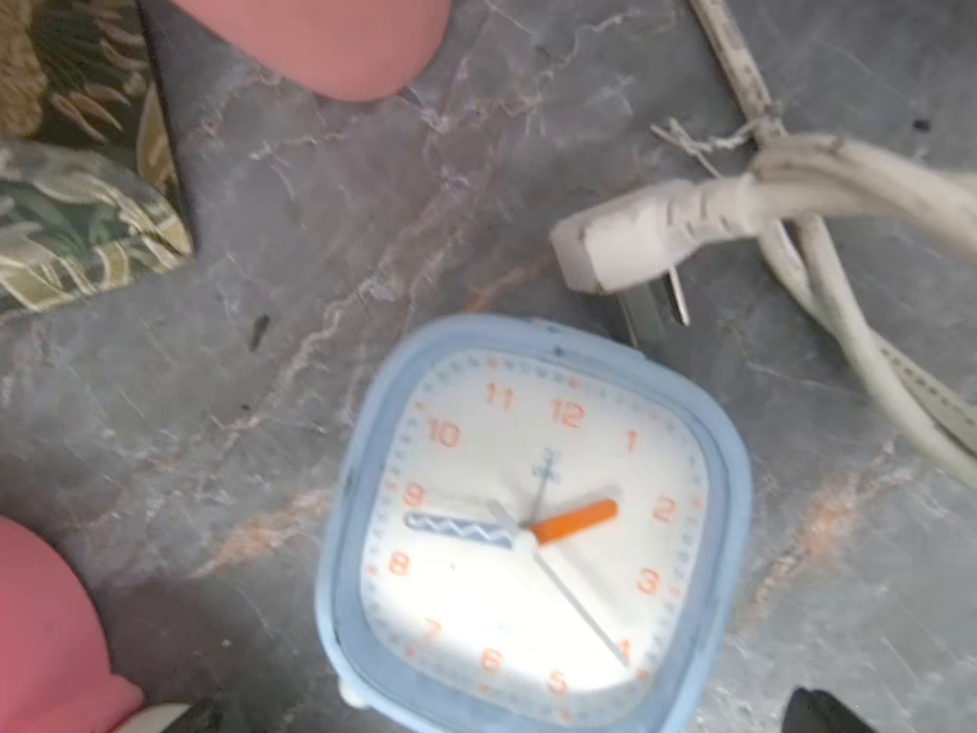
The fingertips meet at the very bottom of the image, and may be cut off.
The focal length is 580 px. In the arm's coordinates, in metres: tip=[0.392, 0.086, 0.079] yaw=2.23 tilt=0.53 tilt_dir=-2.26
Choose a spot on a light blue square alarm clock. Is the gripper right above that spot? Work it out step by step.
Light blue square alarm clock: at (536, 548)
Where the gripper would land: (540, 633)
Gap right in the picture ≈ -0.001 m
Gap up in the picture ≈ 0.018 m
Picture right, in the arm's axes = (cos(yaw), sin(yaw)) = (cos(2.23), sin(2.23)) = (-0.612, 0.790)
Picture up, in the arm's axes = (-sin(yaw), cos(yaw)) = (-0.790, -0.612)
Move = gap right * picture right + gap up * picture up = -0.001 * (-0.612, 0.790) + 0.018 * (-0.790, -0.612) = (-0.014, -0.012) m
Target = tip + move = (0.392, 0.086) + (-0.014, -0.012) = (0.378, 0.074) m
Length of the move = sqrt((-0.014)^2 + (-0.012)^2) = 0.018 m
Lined up (within 0.02 m)? 0.018 < 0.02, so yes
